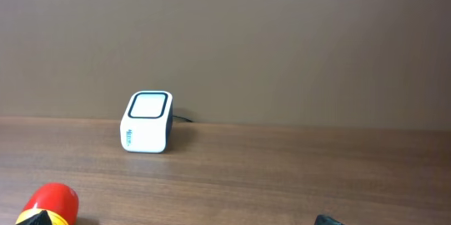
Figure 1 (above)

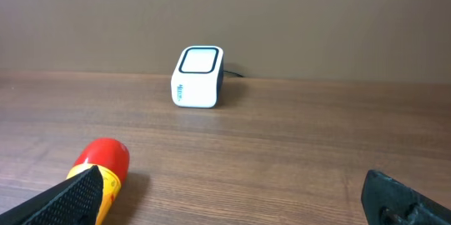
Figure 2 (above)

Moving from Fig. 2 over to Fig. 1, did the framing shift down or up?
up
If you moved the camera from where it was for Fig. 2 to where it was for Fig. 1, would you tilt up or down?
up
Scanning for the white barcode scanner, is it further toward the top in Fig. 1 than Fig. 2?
no
